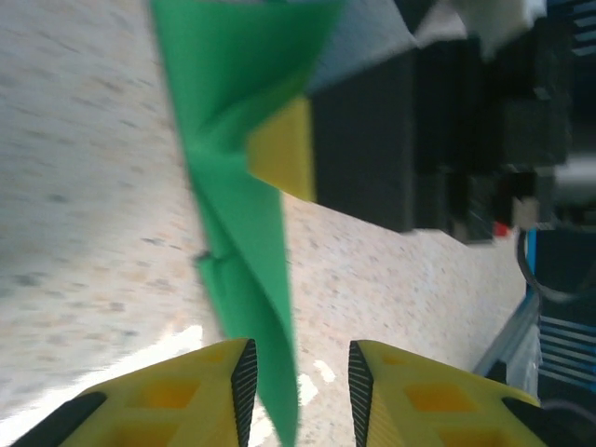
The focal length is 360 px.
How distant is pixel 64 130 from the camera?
4.42 inches

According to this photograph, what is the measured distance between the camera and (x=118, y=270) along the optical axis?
0.419ft

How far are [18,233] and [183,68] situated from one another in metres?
0.078

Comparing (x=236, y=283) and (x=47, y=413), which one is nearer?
(x=47, y=413)

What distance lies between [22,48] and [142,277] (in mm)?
80

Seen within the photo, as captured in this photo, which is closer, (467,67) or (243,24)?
(467,67)

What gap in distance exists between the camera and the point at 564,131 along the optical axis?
97 millimetres

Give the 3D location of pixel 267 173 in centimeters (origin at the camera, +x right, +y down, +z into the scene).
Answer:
(-1.1, -1.9, 13.7)

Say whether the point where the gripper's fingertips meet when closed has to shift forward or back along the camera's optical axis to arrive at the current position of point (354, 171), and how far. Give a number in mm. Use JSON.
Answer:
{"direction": "forward", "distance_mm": 26}

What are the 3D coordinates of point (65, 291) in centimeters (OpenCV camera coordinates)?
(-7.5, 2.2, 11.6)

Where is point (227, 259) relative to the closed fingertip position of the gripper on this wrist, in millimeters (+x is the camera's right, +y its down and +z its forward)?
(-31, -19, 62)

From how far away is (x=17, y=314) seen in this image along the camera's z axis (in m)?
0.108

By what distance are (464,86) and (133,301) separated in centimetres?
13.6

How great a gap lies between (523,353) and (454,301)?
1.103 feet

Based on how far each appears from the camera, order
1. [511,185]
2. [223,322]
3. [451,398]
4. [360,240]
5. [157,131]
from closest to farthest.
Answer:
[451,398]
[511,185]
[157,131]
[223,322]
[360,240]

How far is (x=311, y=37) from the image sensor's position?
0.539 ft

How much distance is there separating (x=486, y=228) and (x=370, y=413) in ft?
0.242

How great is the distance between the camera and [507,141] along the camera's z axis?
98mm

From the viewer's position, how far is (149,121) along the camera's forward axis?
0.131m

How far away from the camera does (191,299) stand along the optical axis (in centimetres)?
14.9

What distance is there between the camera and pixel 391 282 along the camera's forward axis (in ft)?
0.865

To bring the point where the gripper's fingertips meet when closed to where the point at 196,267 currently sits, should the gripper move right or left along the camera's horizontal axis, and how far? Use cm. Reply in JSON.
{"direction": "left", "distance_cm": 4.3}

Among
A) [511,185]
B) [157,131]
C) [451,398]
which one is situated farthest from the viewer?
[157,131]

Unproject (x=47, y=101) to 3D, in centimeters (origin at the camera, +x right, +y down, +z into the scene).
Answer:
(-7.6, -3.7, 10.8)

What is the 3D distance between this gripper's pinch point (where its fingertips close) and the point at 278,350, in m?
0.080

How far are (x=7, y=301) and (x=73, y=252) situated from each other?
0.021 m

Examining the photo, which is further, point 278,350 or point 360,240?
point 360,240
